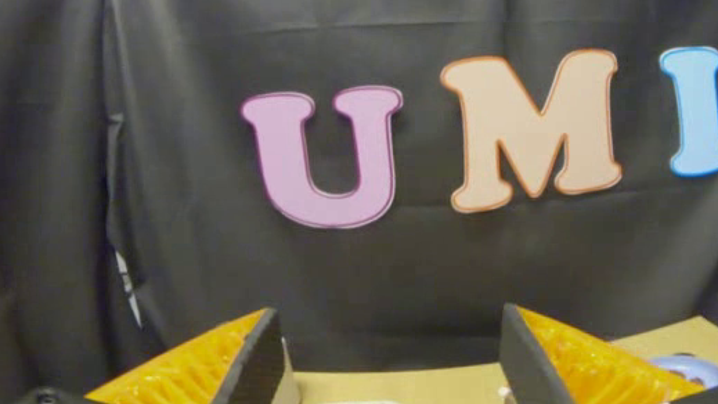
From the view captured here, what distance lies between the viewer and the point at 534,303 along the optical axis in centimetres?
81.3

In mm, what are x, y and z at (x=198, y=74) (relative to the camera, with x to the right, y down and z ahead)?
(-298, -256, 761)

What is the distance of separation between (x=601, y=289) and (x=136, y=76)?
1.018m

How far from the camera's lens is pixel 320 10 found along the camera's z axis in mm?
734

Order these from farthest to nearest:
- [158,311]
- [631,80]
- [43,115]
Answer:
1. [158,311]
2. [631,80]
3. [43,115]

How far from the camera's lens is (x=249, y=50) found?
0.753m

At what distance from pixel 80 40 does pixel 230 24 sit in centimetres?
31.2

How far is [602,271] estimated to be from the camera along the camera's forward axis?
791 millimetres

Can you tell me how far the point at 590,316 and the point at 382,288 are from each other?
42.8cm

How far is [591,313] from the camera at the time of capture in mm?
812

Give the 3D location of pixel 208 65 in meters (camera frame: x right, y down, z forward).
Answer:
(-0.280, -0.273, 0.760)

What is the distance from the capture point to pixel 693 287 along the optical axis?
2.582 feet

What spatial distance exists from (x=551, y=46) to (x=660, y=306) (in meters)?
0.672

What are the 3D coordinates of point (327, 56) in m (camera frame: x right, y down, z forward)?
(-0.059, -0.287, 0.748)

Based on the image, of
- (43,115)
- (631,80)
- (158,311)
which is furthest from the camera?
(158,311)

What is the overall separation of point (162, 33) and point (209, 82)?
152 mm

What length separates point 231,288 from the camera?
836mm

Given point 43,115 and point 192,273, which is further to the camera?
point 192,273

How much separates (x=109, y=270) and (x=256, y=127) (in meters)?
0.429

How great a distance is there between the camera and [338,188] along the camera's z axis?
0.788 meters

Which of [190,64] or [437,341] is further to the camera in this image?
[437,341]

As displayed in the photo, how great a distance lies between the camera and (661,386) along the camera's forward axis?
84 millimetres
